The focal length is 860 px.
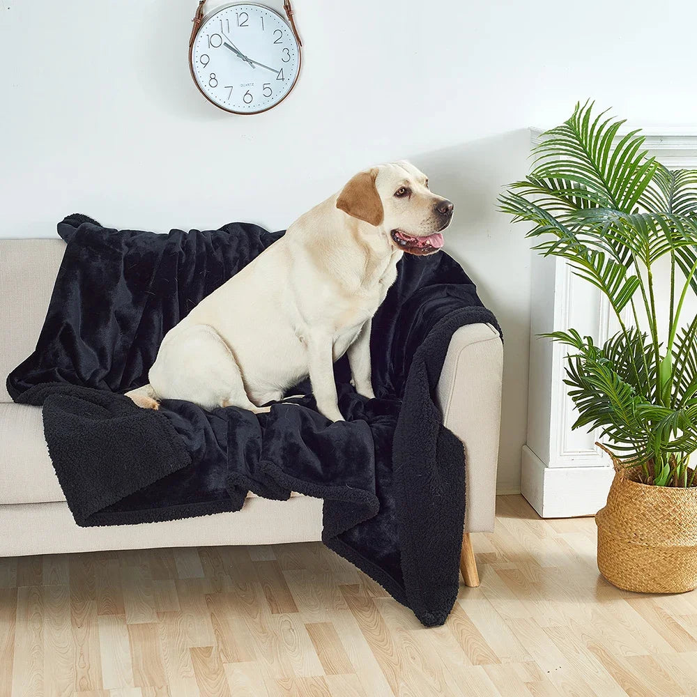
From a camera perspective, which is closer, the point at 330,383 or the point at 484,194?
the point at 330,383

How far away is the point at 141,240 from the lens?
268 cm

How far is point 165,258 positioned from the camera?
105 inches

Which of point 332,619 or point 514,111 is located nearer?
point 332,619

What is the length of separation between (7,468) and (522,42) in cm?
209

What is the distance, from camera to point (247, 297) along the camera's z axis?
245cm

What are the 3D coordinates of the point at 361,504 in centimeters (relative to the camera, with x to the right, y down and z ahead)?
(3, 38, 210)

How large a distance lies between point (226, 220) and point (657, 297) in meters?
1.47

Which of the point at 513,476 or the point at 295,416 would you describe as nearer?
the point at 295,416

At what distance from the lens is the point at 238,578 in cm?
241

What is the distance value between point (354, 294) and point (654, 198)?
116cm

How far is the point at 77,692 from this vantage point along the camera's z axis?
1838mm

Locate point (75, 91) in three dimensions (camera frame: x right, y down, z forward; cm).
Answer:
(-86, -81, 273)

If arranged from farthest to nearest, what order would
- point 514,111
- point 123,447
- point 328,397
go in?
point 514,111
point 328,397
point 123,447

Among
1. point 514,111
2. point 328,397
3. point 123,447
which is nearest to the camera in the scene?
point 123,447

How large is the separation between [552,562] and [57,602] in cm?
138

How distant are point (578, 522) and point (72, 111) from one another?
2103 millimetres

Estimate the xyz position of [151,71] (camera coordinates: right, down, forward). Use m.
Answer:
(-0.63, -0.88, 2.76)

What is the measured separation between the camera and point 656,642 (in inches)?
81.2

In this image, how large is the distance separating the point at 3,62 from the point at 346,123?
1087mm

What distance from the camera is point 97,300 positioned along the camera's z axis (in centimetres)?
262

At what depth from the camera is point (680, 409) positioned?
214 centimetres

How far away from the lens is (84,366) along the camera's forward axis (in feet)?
8.51
